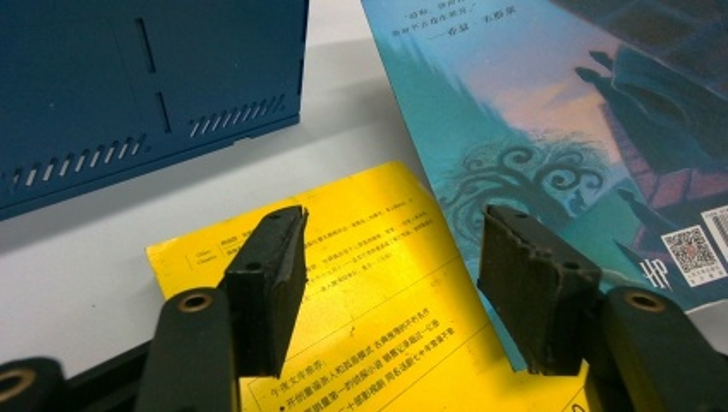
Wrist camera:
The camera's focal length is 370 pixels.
The front-to-back separation from the spot at x=172, y=261 back to the spot at x=557, y=218 is 24 mm.
The front-to-back separation from the spot at x=175, y=40 back to the spot at x=430, y=136 is 33 mm.
Measured from the camera, the spot at x=212, y=78 is 192 mm away.
The camera's distance to the spot at x=613, y=251 comes out to 168 mm.
The spot at x=634, y=277 and the spot at x=557, y=218 are 40 mm apart.
The spot at x=634, y=277 is at a depth of 163 mm.
